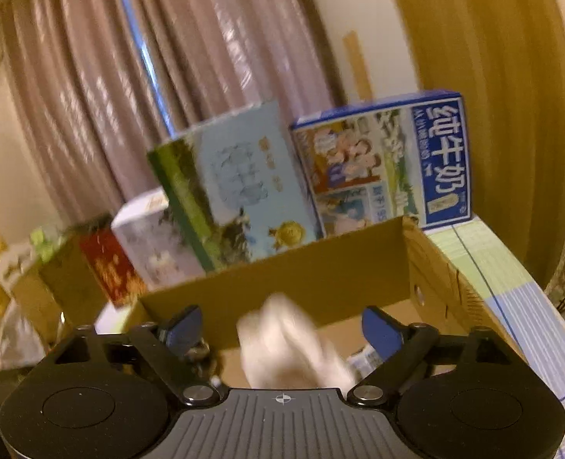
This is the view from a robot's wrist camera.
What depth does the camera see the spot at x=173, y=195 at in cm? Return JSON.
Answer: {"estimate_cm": 42.4}
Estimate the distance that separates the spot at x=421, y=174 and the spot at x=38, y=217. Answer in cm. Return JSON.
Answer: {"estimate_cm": 211.3}
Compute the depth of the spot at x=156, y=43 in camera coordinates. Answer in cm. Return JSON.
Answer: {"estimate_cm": 105.7}
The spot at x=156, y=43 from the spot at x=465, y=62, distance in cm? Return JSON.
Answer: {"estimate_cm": 126.3}
